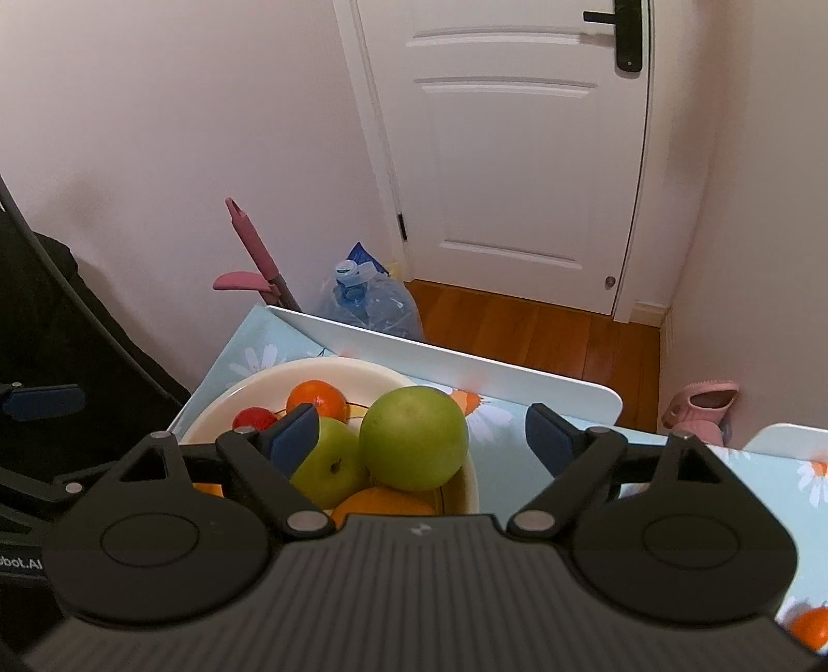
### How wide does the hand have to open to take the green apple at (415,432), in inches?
2.0

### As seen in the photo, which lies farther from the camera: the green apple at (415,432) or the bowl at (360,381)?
bowl

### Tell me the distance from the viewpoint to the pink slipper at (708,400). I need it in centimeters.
49.2

